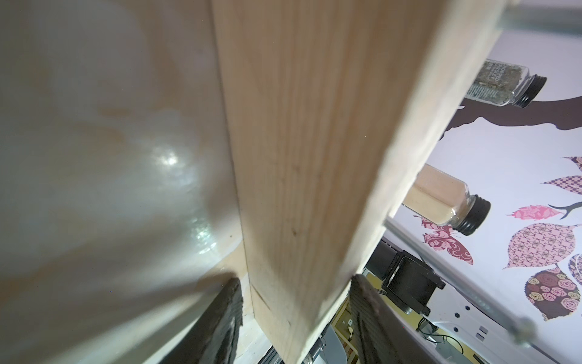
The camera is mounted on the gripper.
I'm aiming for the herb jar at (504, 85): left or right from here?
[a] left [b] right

b

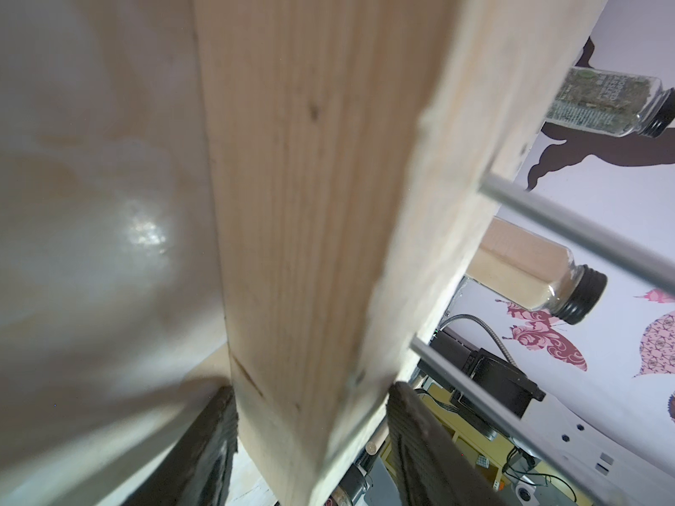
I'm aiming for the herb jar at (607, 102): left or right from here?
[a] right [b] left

a

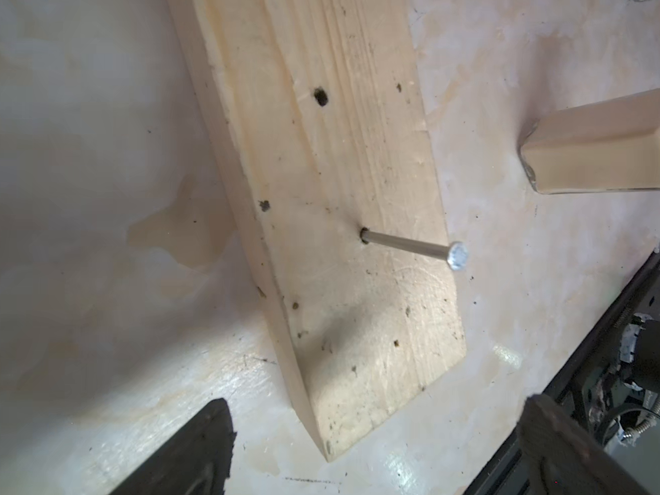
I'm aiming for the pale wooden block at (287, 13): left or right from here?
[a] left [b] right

a

